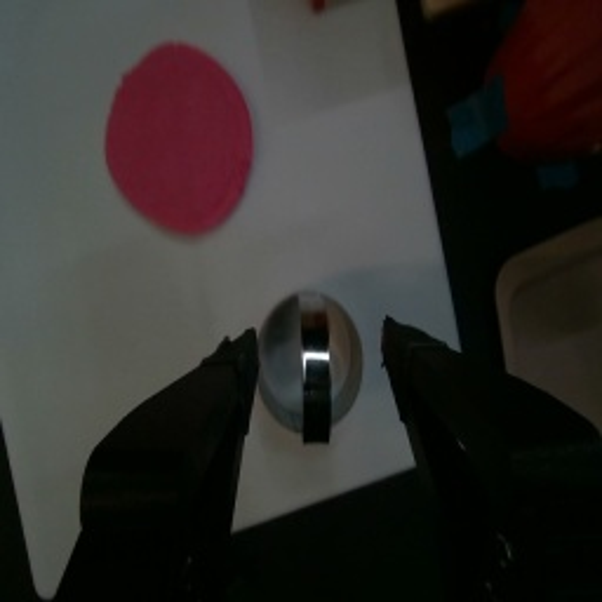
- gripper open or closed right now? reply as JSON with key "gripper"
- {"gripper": "open"}
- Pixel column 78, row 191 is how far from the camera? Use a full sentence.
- The estimated depth of pixel column 78, row 191 from the camera is 23.0 cm.
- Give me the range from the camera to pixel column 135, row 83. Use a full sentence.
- By my estimate, pixel column 135, row 83 is 22.9 cm from the camera.
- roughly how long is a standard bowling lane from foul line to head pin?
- About 60 feet (18 m)
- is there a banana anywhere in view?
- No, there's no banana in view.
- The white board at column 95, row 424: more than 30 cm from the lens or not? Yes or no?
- no
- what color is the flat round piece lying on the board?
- It's pink.
